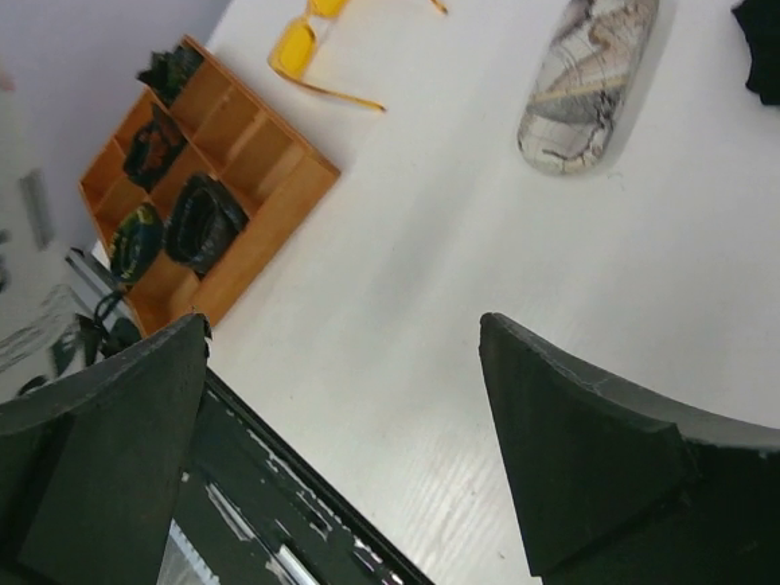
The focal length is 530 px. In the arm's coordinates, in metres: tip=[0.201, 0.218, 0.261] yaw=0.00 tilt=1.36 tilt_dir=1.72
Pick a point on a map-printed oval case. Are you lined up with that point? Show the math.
Map-printed oval case: pixel (599, 41)
Going straight down, the gripper lands at: (559, 422)
Offset right in the image ≈ 0.078 m
Offset up in the image ≈ 0.249 m
Image right, in the arm's axes = (cos(yaw), sin(yaw)) = (cos(0.00), sin(0.00)) = (1.000, 0.000)
Image up, in the arm's axes = (-sin(yaw), cos(yaw)) = (0.000, 1.000)
Move = offset right × image right + offset up × image up = 0.078 × (1.000, 0.000) + 0.249 × (0.000, 1.000) = (0.078, 0.249) m
Goal = tip + move = (0.201, 0.218) + (0.078, 0.249) = (0.279, 0.467) m
Distance to move = √(0.078² + 0.249²) = 0.261 m
Lined up (within 0.02 m)? 0.261 ≥ 0.02, so no
